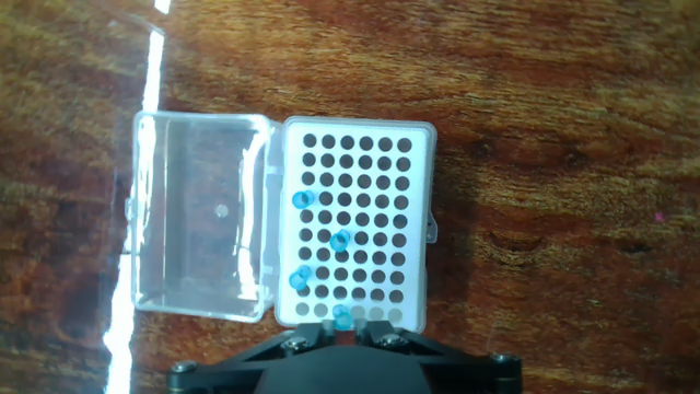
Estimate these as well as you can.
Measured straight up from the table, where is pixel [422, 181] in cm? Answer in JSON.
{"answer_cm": 5.9}
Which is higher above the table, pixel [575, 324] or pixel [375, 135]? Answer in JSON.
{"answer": "pixel [375, 135]"}
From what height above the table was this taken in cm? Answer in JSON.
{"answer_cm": 32.7}
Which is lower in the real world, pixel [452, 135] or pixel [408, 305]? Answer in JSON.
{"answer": "pixel [452, 135]"}
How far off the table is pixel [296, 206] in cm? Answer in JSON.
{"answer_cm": 5.9}
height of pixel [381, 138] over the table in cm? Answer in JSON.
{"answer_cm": 5.7}
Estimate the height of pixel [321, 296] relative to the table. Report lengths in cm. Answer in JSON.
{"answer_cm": 5.8}
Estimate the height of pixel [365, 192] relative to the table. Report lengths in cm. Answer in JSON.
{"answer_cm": 5.7}
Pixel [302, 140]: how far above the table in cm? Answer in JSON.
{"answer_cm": 5.7}
